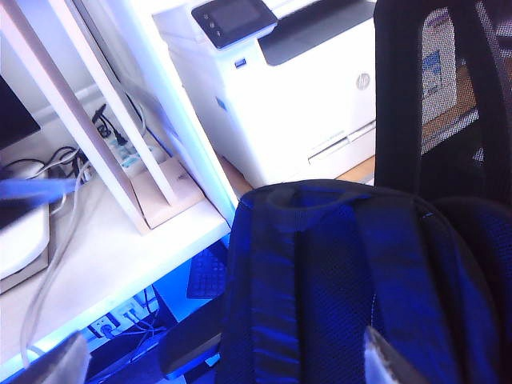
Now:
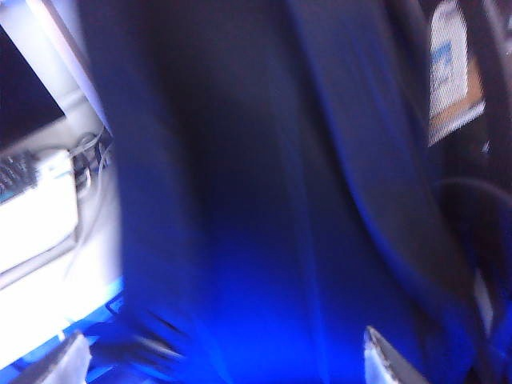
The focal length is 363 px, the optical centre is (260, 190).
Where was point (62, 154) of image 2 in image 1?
[36, 166]
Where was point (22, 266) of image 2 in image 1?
out of view
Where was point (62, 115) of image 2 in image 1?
[37, 128]
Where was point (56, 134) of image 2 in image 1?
[30, 145]
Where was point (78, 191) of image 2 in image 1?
[51, 209]
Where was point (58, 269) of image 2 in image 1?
[27, 293]
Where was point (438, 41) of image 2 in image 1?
[427, 48]
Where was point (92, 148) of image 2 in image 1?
[69, 161]
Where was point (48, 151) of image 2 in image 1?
[21, 163]
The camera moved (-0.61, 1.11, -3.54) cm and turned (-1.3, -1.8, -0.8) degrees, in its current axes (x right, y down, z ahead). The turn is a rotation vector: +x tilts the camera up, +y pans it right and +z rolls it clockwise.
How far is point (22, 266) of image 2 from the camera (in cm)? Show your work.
Match in image 1: out of view, so can't triangulate
Depth ~ 63.5 cm
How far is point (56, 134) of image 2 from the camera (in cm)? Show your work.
Match in image 1: (30, 145)
Lens distortion: small
Without the rotation = (30, 145) rotated by (1.3, 1.8, 0.8) degrees = (46, 134)
Parallax in x = 46 - 56 = -10 px
Pixels from centre = 46 - 260 = -214 px
Depth = (focal length * move right - pixels from centre * move ahead) / parallax = (363 * (-0.61) - (-214) * (-3.54)) / (-10) = (-221.43 - 757.56) / (-10) = -978.99 / (-10) = 97.9 cm
